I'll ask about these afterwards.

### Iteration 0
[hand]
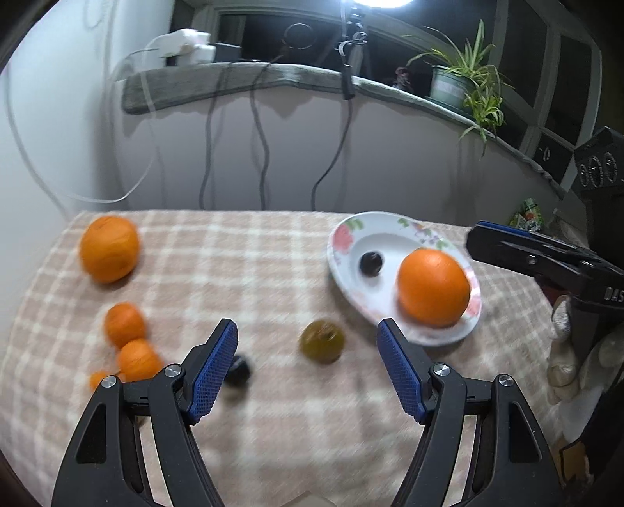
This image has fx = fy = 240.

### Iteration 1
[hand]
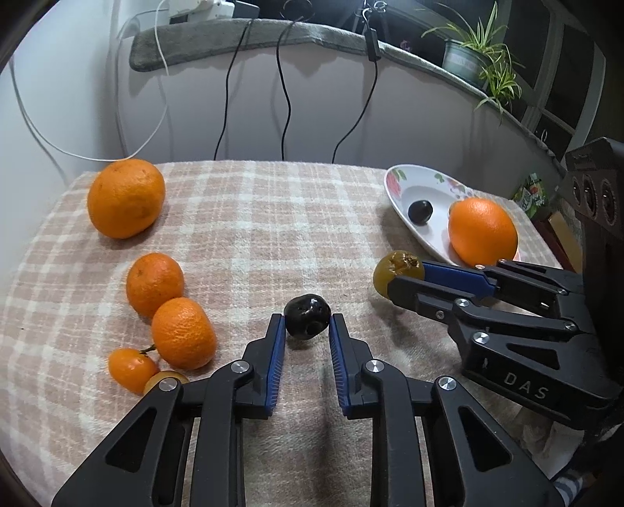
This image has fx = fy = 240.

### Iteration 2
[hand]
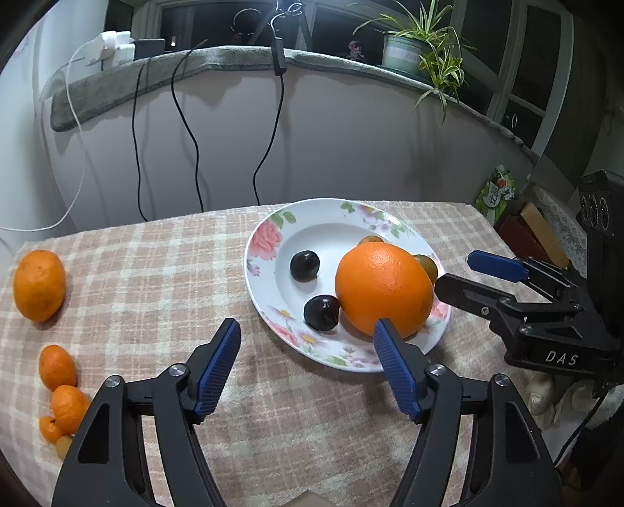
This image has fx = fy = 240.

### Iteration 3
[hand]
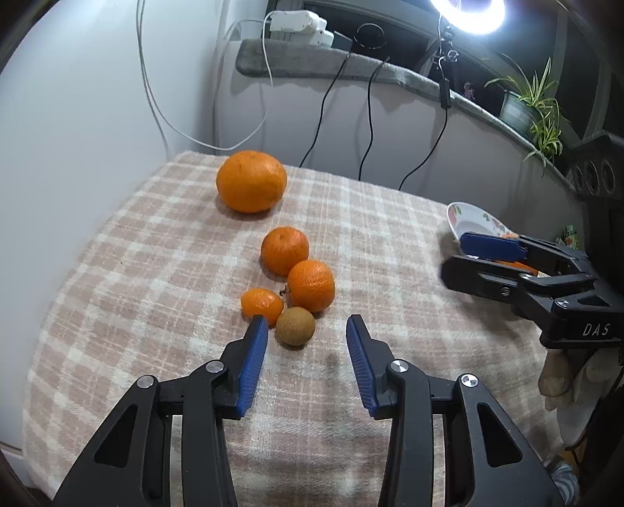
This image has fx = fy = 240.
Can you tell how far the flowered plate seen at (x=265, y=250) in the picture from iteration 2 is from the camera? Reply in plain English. The distance between the lens and the flowered plate seen at (x=265, y=250) in the picture from iteration 2 is 19.6 centimeters.
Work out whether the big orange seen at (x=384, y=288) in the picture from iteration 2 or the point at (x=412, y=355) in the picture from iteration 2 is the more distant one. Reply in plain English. Of the big orange seen at (x=384, y=288) in the picture from iteration 2 and the point at (x=412, y=355) in the picture from iteration 2, the one with the larger depth is the big orange seen at (x=384, y=288) in the picture from iteration 2.
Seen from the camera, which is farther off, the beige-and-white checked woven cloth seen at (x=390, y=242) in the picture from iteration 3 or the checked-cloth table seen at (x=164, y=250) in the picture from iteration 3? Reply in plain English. Of the pair the beige-and-white checked woven cloth seen at (x=390, y=242) in the picture from iteration 3 and the checked-cloth table seen at (x=164, y=250) in the picture from iteration 3, the one farther out is the beige-and-white checked woven cloth.
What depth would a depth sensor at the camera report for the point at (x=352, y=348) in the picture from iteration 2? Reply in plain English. The depth of the point at (x=352, y=348) in the picture from iteration 2 is 15.2 centimeters.
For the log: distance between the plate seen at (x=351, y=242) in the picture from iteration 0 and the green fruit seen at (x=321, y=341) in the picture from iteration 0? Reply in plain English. The distance separating the plate seen at (x=351, y=242) in the picture from iteration 0 and the green fruit seen at (x=321, y=341) in the picture from iteration 0 is roughly 12.6 centimeters.
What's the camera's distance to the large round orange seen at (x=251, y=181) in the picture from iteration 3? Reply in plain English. From where the picture was taken, the large round orange seen at (x=251, y=181) in the picture from iteration 3 is about 20.9 centimeters away.
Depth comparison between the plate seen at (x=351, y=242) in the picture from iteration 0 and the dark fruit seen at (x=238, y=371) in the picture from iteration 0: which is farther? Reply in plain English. Between the plate seen at (x=351, y=242) in the picture from iteration 0 and the dark fruit seen at (x=238, y=371) in the picture from iteration 0, the one lying at greater depth is the plate.
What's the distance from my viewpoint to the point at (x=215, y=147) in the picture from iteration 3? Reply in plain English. The image puts the point at (x=215, y=147) in the picture from iteration 3 at a depth of 43.6 centimeters.
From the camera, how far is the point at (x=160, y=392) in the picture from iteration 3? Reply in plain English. The image puts the point at (x=160, y=392) in the picture from iteration 3 at a depth of 6.3 centimeters.
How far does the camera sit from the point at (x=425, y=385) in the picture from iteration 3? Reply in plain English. The point at (x=425, y=385) in the picture from iteration 3 has a depth from the camera of 6.4 centimeters.
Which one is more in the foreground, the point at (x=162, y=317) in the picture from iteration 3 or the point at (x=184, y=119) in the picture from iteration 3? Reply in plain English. Of the point at (x=162, y=317) in the picture from iteration 3 and the point at (x=184, y=119) in the picture from iteration 3, the camera is closer to the point at (x=162, y=317) in the picture from iteration 3.
